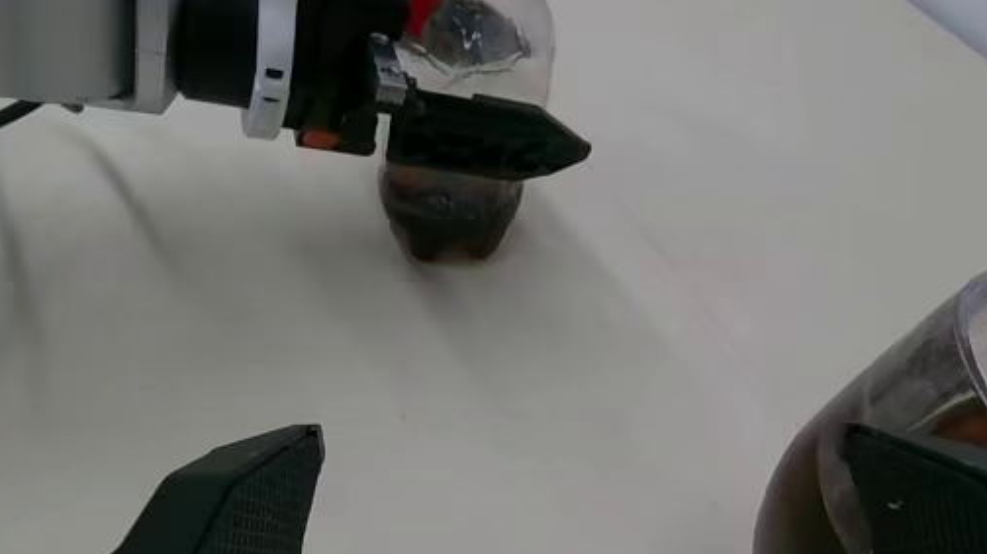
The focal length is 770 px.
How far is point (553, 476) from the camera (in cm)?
29.5
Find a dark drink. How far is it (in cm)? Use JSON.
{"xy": [453, 222], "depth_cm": 33.3}
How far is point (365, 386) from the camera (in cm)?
30.4
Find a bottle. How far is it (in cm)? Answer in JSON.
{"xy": [502, 47], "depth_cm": 28.0}
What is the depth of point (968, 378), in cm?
12.4
